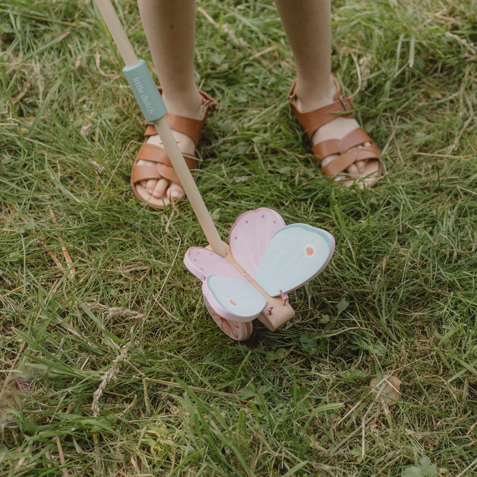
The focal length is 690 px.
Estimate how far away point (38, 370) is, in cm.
81.8
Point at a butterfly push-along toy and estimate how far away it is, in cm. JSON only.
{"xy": [259, 271], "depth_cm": 84.9}
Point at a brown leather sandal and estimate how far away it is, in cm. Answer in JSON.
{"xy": [162, 155], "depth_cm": 102.3}
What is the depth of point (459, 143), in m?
1.075
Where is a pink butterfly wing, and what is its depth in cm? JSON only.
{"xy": [253, 236], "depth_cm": 87.7}
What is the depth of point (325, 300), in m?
0.908
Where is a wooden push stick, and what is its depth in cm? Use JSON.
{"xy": [189, 187], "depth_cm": 81.9}
